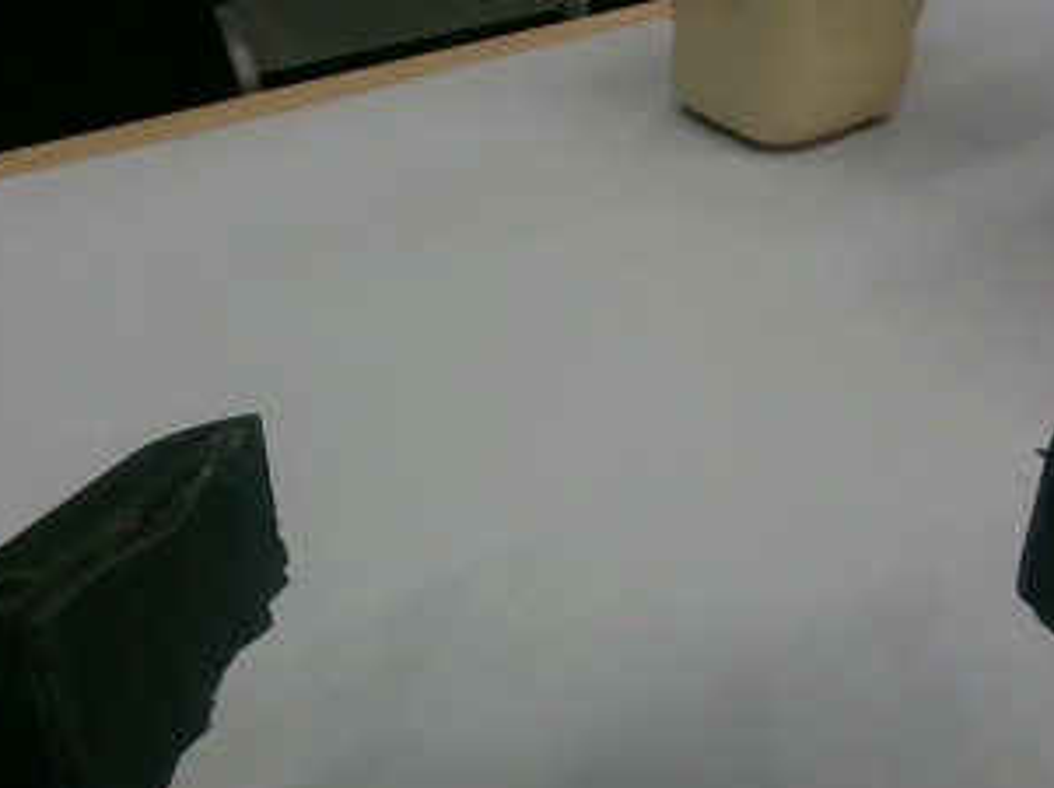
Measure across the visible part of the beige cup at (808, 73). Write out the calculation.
True span: about 9.5 cm
Endpoints: (674, 73), (905, 73)
Span in pixels = 905 - 674 = 231 px
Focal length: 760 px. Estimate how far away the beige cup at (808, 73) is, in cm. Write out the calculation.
Depth = focal length * true span / span in pixels = 760 * 9.5 / 231 = 31.3 cm
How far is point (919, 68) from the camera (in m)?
0.378
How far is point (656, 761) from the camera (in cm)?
13.8
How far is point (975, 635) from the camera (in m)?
0.154
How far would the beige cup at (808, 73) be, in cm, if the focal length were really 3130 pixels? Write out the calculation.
Depth = focal length * true span / span in pixels = 3130 * 9.5 / 231 = 128.7 cm
